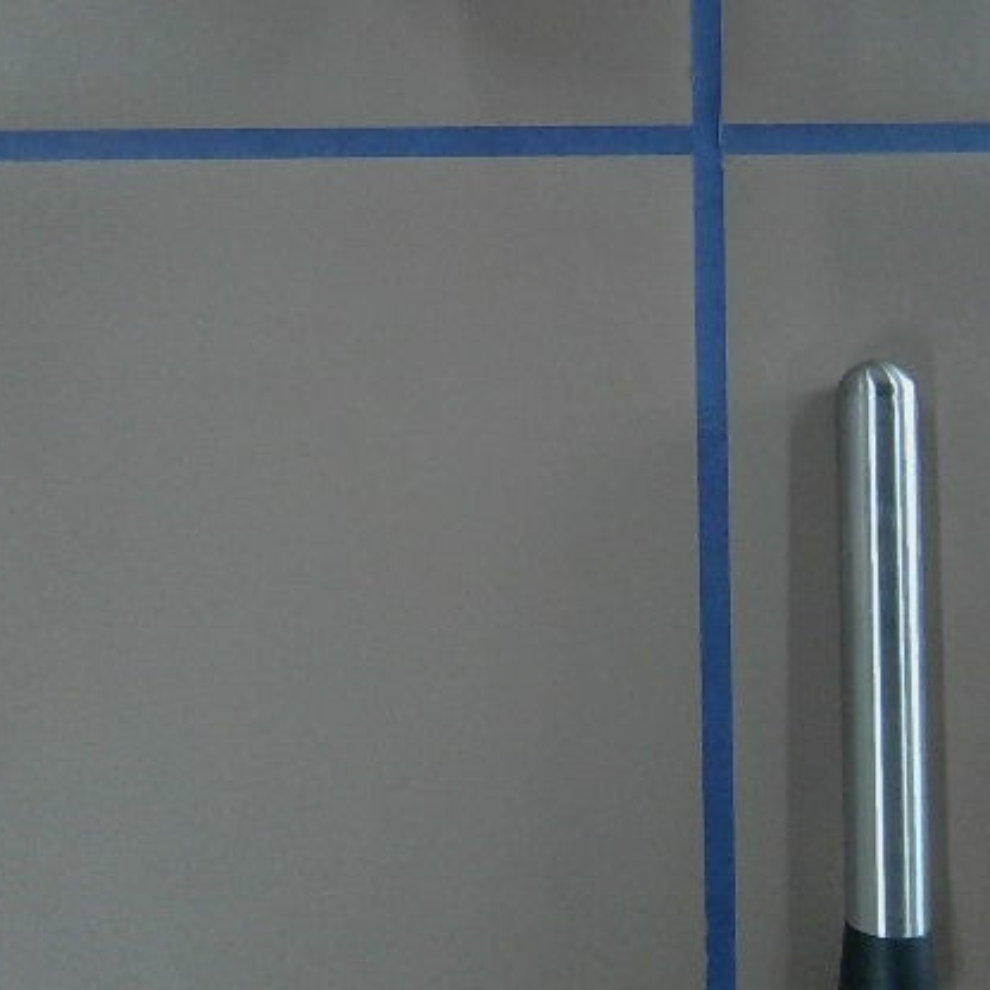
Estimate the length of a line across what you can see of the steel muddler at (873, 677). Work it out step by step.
True size ≈ 2.6 cm
Opposite edges: (843, 677), (929, 677)
Size in the image = 929 − 843 = 86 px
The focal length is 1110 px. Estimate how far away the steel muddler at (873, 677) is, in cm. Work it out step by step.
Depth = focal length × true size ÷ size in the image = 1110 × 2.6 ÷ 86 = 33.6 cm
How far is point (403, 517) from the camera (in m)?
0.356
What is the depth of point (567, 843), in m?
0.354
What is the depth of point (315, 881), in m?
0.353
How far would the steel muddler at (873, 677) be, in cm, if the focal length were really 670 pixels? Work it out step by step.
Depth = focal length × true size ÷ size in the image = 670 × 2.6 ÷ 86 = 20.3 cm
